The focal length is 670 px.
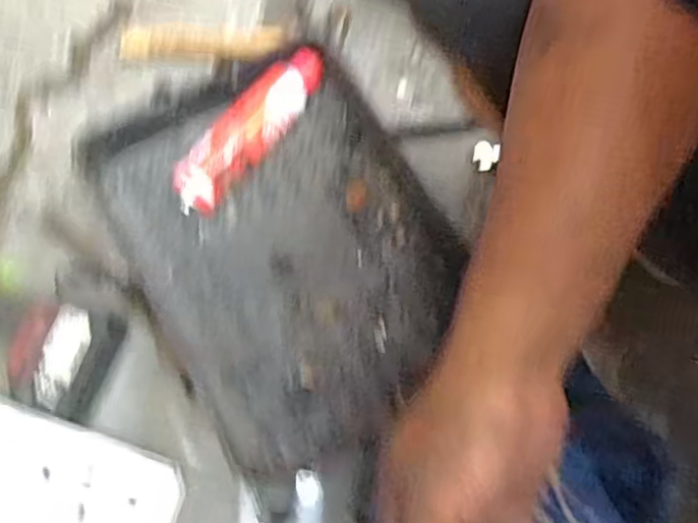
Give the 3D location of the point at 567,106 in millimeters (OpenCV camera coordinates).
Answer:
(108, -77, 334)

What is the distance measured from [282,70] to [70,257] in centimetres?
30.9

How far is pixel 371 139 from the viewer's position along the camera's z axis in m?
0.736

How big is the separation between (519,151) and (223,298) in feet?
1.336

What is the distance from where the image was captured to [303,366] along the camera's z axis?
0.652 metres

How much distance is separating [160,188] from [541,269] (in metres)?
0.480

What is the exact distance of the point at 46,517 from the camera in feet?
2.125

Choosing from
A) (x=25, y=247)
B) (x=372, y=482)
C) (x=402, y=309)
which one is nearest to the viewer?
(x=372, y=482)

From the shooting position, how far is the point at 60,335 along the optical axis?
651 mm

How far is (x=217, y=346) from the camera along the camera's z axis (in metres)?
0.657

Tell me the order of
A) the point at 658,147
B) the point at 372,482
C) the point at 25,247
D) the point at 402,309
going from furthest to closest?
the point at 25,247
the point at 402,309
the point at 372,482
the point at 658,147

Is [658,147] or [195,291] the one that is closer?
[658,147]

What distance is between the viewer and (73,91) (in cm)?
79.3

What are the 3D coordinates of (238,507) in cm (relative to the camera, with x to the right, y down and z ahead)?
(-11.2, 25.0, 68.5)

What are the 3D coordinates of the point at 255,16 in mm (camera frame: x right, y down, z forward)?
(-115, -301, 828)

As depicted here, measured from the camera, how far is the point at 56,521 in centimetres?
64.8

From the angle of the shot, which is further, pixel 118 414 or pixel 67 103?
pixel 67 103

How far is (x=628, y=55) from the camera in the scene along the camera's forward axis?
0.322 m

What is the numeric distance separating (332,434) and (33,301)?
357 millimetres

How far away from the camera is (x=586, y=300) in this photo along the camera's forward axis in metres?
0.334

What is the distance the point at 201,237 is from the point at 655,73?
480 mm

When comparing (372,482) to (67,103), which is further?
(67,103)

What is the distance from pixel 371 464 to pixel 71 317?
0.323 meters
